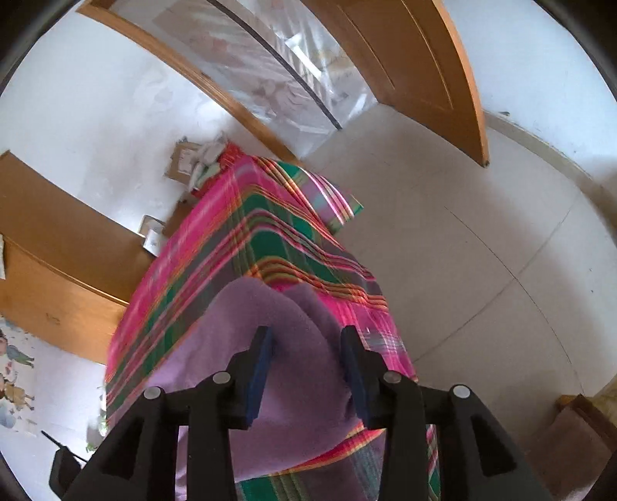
Q1. How far away from the viewer does the spot at pixel (250, 214) sit, in centimetres?
A1. 24.9cm

Q2. depth from camera for the spot at pixel (296, 468)
In centimetres, please.
A2. 10.4cm

Q3. Range to the spot at pixel (175, 141), in centimetres?
A3. 98.8cm

Q4. Which object has the greater depth, the spot at pixel (351, 95) or the spot at pixel (459, 352)?
A4. the spot at pixel (351, 95)

Q5. Estimate depth: the spot at pixel (151, 167). In centimetres, please.
A5. 102.6cm

Q6. Give me the range from the camera to the spot at pixel (353, 137). In centimetres, please.
A6. 135.0cm

